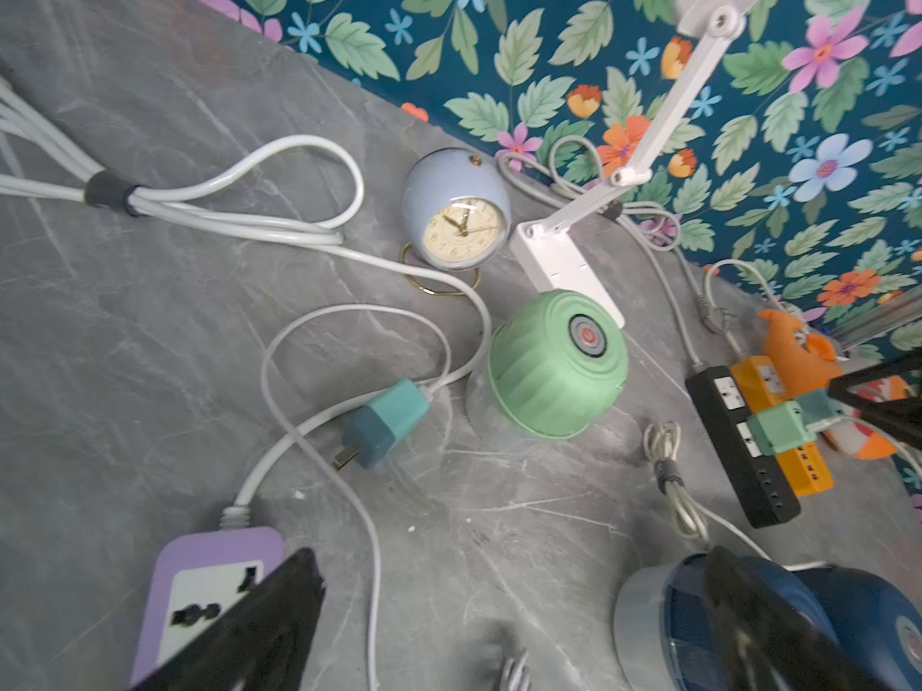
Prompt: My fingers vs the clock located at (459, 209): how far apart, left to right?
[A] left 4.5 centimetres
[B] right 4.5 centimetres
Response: [A] left 4.5 centimetres

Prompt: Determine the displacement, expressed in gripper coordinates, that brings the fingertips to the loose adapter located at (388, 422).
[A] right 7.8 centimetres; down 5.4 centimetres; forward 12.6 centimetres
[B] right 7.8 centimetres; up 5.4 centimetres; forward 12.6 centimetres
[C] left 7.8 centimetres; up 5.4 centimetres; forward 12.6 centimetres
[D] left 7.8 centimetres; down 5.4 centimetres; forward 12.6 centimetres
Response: [D] left 7.8 centimetres; down 5.4 centimetres; forward 12.6 centimetres

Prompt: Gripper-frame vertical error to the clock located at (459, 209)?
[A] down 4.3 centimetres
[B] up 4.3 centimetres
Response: [B] up 4.3 centimetres

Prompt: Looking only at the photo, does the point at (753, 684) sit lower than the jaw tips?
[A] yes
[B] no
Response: [A] yes

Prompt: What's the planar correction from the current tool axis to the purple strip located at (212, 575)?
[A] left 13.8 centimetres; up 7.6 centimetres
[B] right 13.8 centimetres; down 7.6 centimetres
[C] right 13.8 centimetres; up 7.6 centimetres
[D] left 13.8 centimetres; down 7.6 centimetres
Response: [D] left 13.8 centimetres; down 7.6 centimetres

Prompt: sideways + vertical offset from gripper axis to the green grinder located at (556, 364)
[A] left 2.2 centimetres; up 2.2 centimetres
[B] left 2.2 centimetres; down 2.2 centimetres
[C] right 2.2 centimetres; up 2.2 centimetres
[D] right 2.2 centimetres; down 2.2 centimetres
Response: [D] right 2.2 centimetres; down 2.2 centimetres

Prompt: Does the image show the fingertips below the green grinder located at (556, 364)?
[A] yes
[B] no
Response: [A] yes

